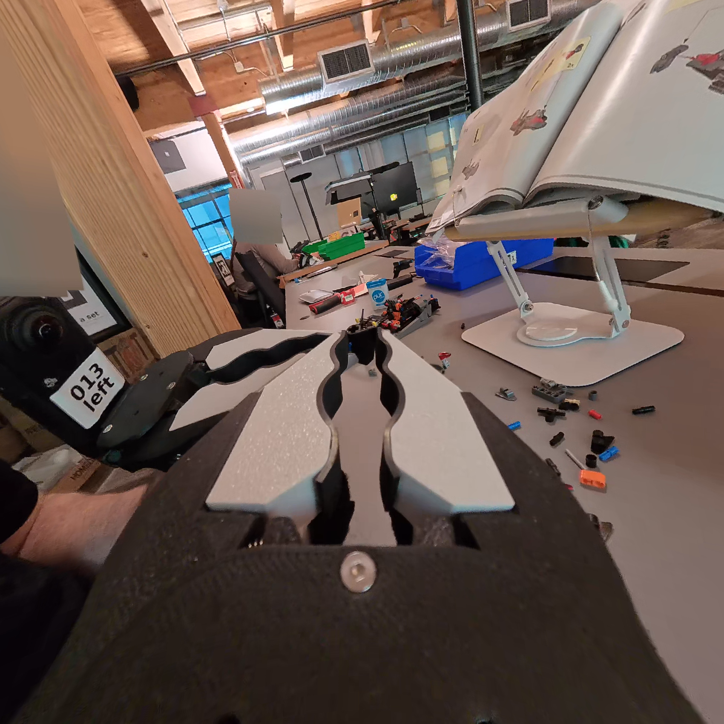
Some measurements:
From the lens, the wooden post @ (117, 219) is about sixty-four centimetres away.
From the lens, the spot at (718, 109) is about twenty-one centimetres away.
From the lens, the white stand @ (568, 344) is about thirty-nine centimetres away.
